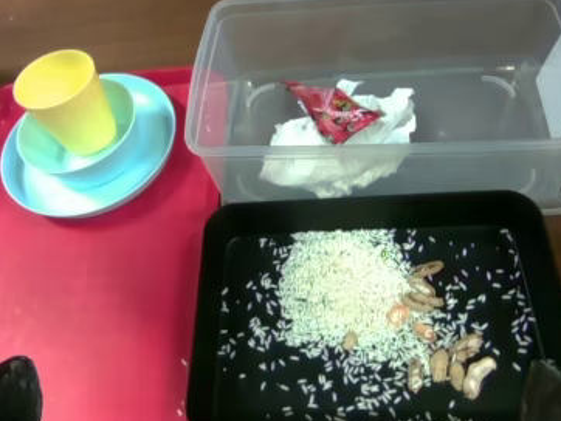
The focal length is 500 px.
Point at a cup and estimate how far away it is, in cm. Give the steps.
Position in the image: (59, 93)
Opposite edges: (45, 128), (98, 75)
Span in the image = sqrt((98 - 45)^2 + (128 - 75)^2) = 75 px
Physical span ≈ 7.2 cm
Depth = focal length * physical span / span in the image = 500 * 7.2 / 75 = 48.0 cm
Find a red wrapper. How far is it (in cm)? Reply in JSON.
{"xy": [341, 116], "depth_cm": 44.8}
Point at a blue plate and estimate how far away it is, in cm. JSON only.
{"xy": [42, 194], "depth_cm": 49.8}
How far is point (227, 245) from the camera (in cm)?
44.4
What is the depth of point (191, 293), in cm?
43.1
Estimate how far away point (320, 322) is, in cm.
40.2
